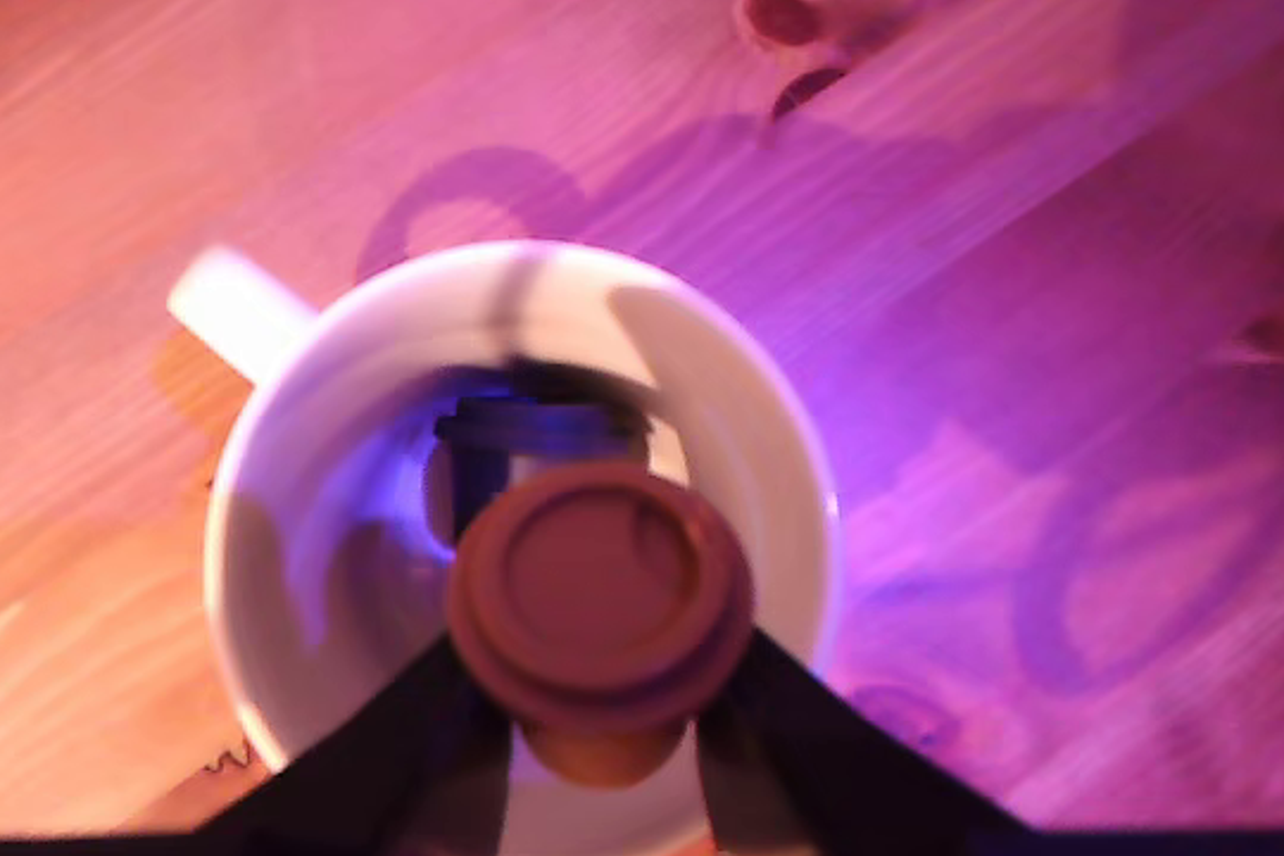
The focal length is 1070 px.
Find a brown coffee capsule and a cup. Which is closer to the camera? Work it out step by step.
Brown coffee capsule: pixel (602, 586), depth ~ 10.6 cm
Cup: pixel (326, 557), depth ~ 17.1 cm
Depths: 10.6 < 17.1
Closer: brown coffee capsule
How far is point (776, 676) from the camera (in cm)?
10.2
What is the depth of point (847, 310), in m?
0.228
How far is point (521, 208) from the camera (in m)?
0.227
